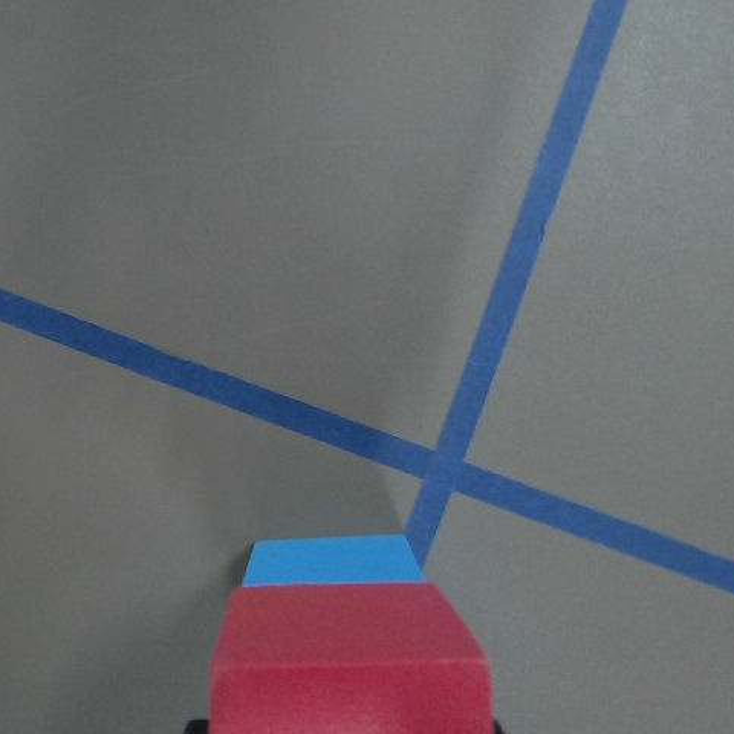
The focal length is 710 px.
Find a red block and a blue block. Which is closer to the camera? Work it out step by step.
Red block: at (350, 658), depth ≈ 12.9 cm
Blue block: at (361, 558), depth ≈ 20.9 cm
Compare the depths: 12.9 < 20.9
Closer to the camera: red block
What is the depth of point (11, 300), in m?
0.232
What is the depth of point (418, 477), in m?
0.230
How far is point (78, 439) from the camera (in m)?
0.233
